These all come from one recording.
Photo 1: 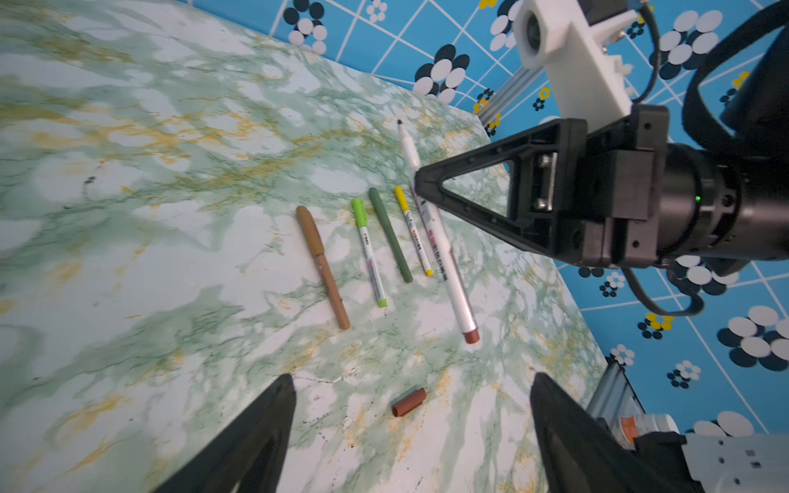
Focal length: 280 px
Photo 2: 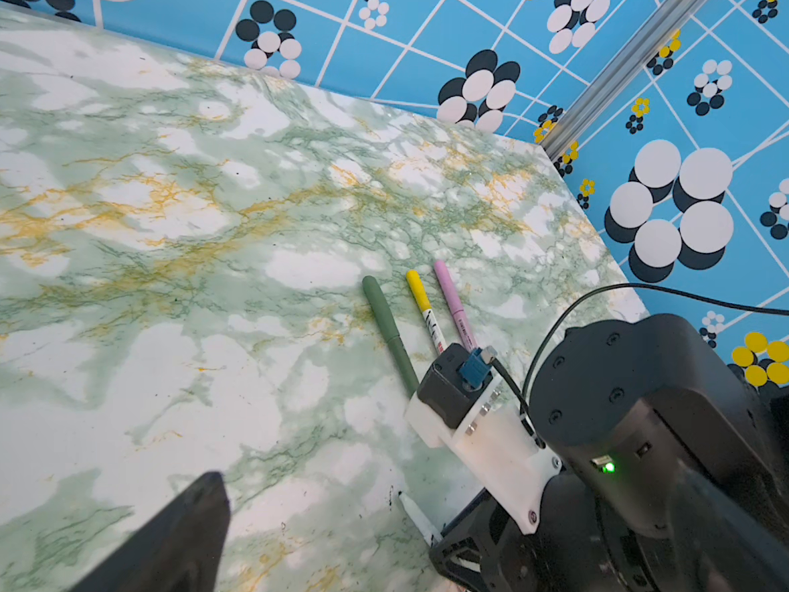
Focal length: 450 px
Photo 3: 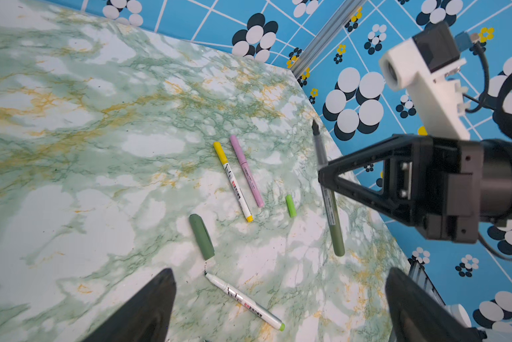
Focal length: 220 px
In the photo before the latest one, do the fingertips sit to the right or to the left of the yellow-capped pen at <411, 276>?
Right
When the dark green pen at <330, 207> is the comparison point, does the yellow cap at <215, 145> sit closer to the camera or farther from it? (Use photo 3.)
Farther
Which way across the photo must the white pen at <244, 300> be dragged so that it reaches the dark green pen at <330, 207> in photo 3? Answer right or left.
Right
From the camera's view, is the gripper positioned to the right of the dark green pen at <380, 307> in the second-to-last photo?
Yes
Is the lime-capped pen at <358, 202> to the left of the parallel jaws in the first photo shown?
Yes
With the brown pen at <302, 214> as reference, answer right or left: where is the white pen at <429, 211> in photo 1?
Right
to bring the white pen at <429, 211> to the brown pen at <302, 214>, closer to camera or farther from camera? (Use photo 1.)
Farther
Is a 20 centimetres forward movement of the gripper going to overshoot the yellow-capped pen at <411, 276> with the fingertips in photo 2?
No
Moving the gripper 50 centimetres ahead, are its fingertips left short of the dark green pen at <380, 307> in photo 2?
No
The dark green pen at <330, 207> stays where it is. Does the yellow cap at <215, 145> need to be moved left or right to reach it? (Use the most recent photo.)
Right
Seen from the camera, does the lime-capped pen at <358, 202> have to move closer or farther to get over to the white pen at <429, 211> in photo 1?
Closer
